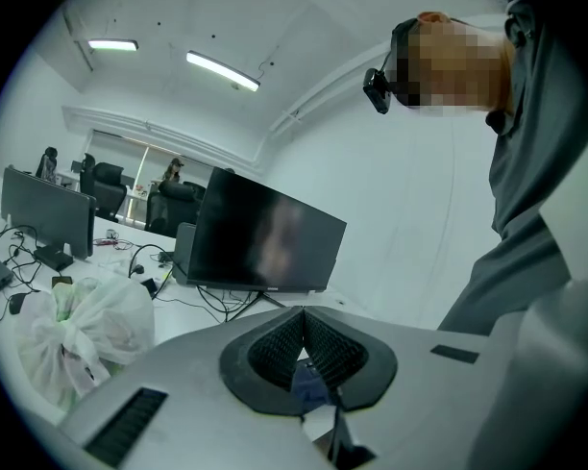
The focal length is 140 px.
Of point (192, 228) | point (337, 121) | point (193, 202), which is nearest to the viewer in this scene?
point (192, 228)

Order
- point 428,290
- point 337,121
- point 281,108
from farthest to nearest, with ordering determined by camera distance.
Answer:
point 281,108, point 337,121, point 428,290

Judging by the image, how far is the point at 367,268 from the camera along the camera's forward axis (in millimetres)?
899

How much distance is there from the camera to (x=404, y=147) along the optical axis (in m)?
0.825

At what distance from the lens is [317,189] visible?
157.3cm

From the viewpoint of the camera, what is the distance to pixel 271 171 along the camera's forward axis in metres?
3.071

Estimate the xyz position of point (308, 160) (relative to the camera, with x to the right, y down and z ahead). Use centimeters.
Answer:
(20.4, -103.9, 189.7)

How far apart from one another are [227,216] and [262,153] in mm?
3023

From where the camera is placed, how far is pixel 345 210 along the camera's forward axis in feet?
3.884

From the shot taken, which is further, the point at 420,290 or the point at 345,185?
the point at 345,185

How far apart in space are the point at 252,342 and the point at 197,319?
477 mm

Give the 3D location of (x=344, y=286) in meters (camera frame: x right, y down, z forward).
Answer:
(0.371, 0.385, 1.002)

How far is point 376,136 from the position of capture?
3.486ft

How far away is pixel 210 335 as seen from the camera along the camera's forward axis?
6.2 cm

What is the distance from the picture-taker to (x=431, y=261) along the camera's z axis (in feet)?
1.938

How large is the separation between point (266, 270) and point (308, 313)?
0.443 meters

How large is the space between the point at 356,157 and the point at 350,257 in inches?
36.98

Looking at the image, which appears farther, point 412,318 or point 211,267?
point 412,318

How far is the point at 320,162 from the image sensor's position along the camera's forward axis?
1.665 metres

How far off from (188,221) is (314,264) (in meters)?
1.441

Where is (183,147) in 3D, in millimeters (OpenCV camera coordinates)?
(-2269, -1798, 2316)

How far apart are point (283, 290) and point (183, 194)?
139.0 cm
